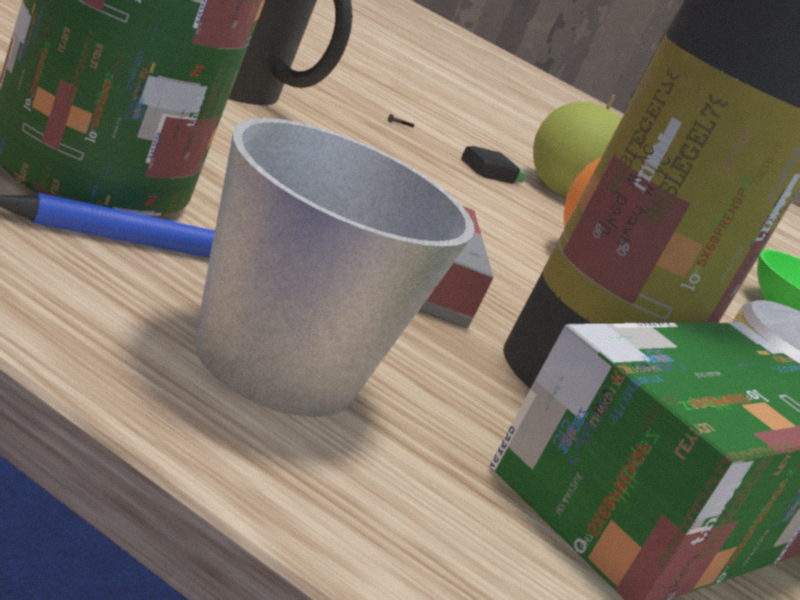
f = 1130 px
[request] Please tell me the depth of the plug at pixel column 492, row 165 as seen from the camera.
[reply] Approx. 73.0 centimeters.
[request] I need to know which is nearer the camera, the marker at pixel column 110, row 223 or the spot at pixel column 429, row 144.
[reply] The marker at pixel column 110, row 223.
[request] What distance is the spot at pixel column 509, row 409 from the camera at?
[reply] Approx. 45.0 centimeters.
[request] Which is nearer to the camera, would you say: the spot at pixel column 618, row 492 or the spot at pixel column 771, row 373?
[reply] The spot at pixel column 618, row 492.
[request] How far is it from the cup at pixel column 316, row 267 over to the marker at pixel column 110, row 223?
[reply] Approx. 12.2 centimeters.
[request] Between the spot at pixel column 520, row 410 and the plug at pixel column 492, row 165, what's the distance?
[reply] Approx. 36.1 centimeters.
